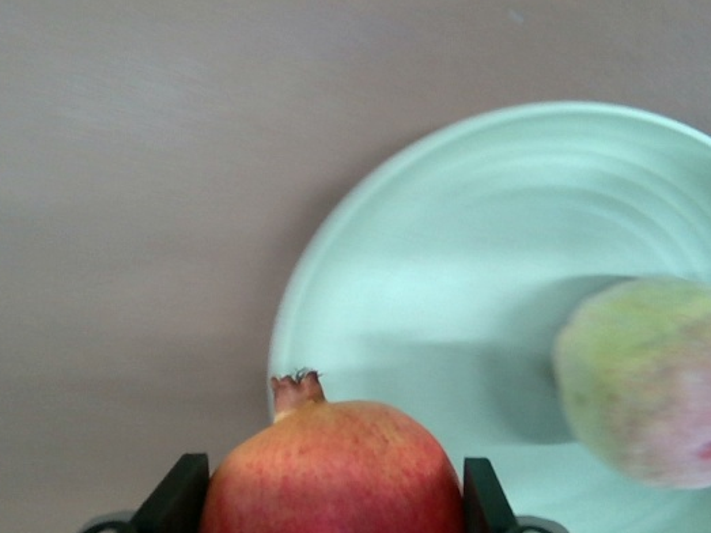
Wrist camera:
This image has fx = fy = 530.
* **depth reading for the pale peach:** 17.8 cm
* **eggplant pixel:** no eggplant visible
